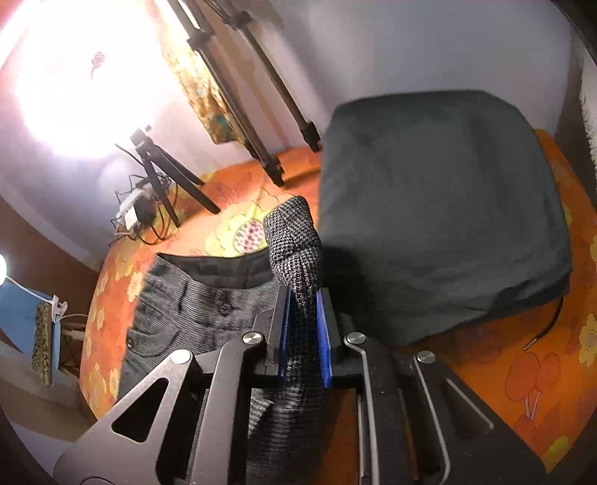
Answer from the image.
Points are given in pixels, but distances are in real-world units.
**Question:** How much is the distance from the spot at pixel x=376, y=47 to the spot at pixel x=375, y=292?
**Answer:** 0.31 m

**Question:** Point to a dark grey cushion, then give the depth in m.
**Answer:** x=440, y=209, 0.16 m

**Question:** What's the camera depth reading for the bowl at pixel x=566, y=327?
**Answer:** not in view

